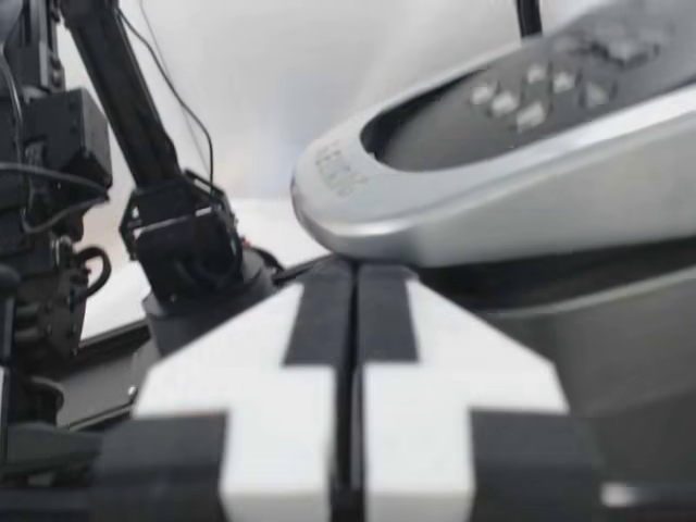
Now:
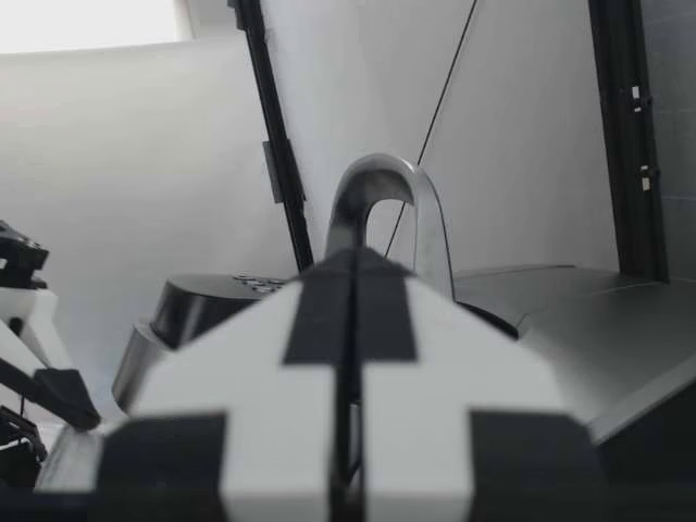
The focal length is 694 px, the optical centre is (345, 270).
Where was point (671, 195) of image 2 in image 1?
out of view
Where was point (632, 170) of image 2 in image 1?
out of view
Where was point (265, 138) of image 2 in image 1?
out of view
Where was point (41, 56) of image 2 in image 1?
out of view
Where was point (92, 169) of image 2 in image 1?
out of view
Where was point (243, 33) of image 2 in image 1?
out of view
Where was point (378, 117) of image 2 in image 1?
out of view
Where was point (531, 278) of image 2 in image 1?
out of view
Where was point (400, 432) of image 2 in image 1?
moved
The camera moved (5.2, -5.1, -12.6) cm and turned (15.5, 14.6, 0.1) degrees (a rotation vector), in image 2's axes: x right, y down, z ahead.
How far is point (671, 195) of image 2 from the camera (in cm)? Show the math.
In image 1: out of view, so can't triangulate
Depth by eye ≈ 39.1 cm
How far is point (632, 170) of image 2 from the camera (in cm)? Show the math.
In image 1: out of view, so can't triangulate
Depth by eye ≈ 39.9 cm
